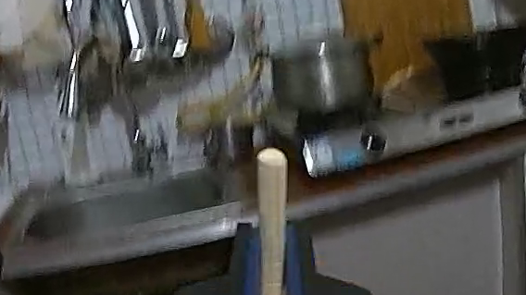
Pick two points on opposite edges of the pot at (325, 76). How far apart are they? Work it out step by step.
True size ≈ 22.9 cm
Opposite edges: (272, 74), (371, 74)
Apparent size = 371 - 272 = 99 px
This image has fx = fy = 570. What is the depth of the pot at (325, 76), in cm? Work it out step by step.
Distance = focal length × true size / apparent size = 570 × 22.9 / 99 = 131.8 cm
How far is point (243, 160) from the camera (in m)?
1.44
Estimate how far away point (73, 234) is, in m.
1.09
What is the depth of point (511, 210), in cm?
123.2
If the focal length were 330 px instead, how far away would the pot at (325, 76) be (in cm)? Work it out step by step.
Distance = focal length × true size / apparent size = 330 × 22.9 / 99 = 76.3 cm
